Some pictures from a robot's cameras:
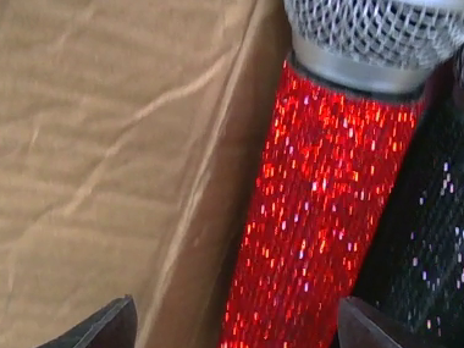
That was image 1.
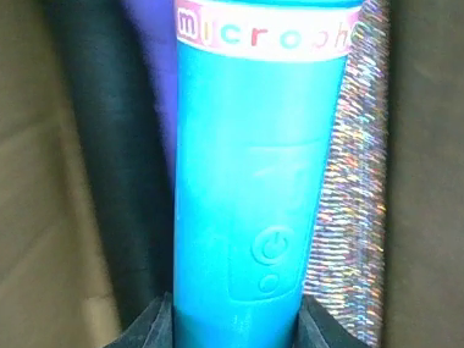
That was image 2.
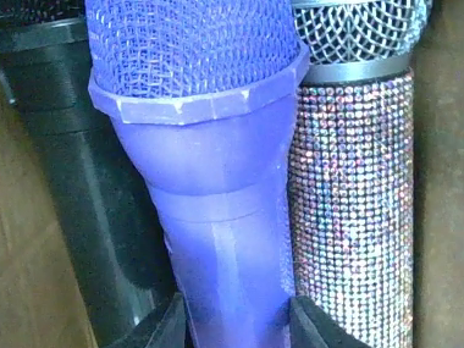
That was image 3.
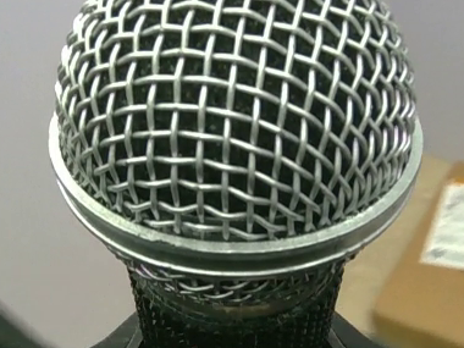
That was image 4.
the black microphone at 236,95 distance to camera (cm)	6.5
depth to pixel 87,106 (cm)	7.1
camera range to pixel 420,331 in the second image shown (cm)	17.5
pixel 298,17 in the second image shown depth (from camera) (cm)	8.4
